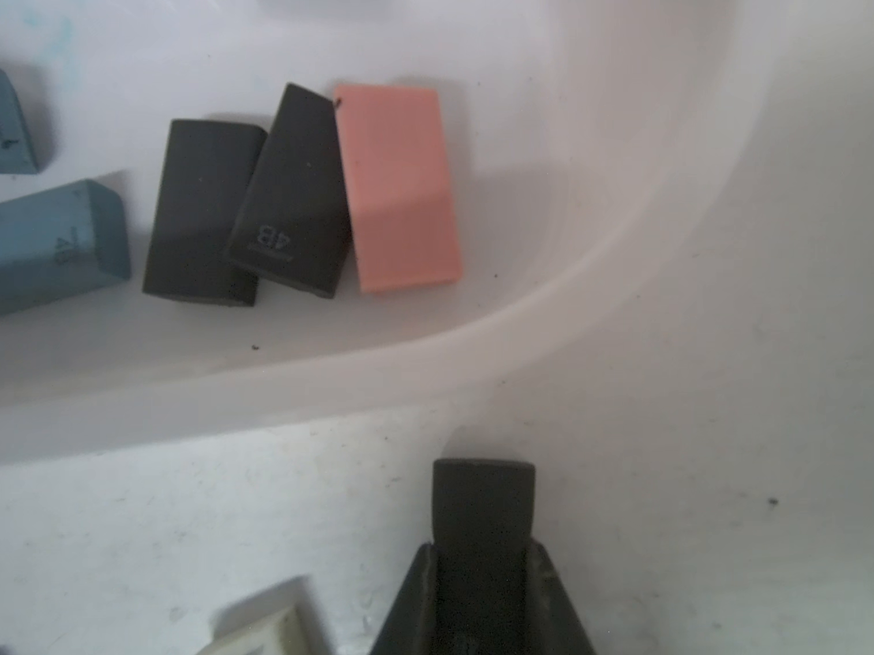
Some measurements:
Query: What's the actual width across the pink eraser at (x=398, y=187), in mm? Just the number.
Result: 25
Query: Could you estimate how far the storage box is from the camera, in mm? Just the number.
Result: 107
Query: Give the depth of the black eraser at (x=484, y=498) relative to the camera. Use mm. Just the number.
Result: 89
